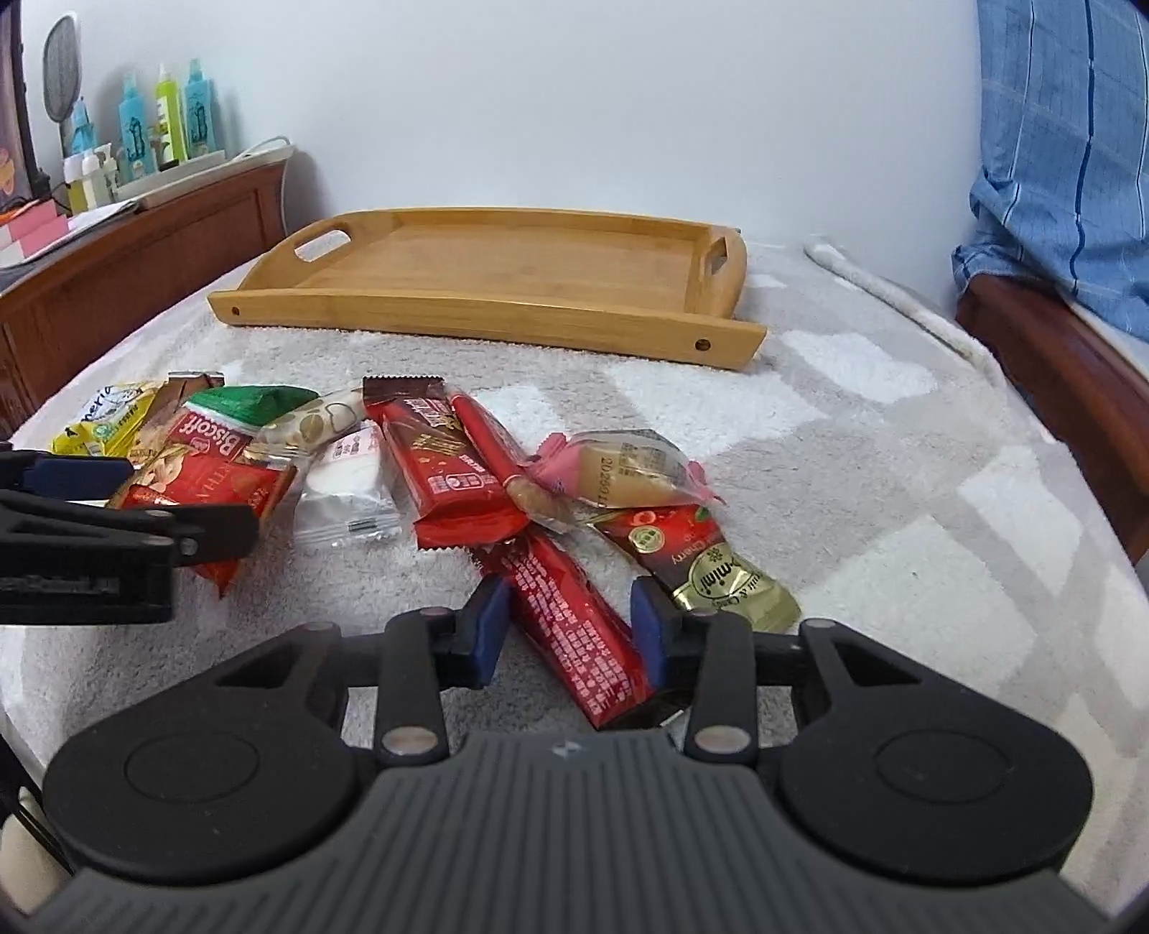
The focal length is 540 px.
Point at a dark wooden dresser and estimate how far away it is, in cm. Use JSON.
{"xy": [137, 251], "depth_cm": 43.3}
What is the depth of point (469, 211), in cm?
50.1
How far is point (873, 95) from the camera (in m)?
0.457
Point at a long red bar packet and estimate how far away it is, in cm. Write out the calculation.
Position in the image: (568, 621)
Edges: (534, 644), (600, 595)
Apparent size = √((600 - 534)² + (644 - 595)²) = 82 px
Physical size ≈ 2.5 cm
Distance = focal length × physical size / apparent size = 540 × 2.5 / 82 = 16.5 cm
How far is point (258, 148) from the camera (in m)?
0.644
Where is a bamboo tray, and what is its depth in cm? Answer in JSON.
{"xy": [612, 283], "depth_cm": 36.3}
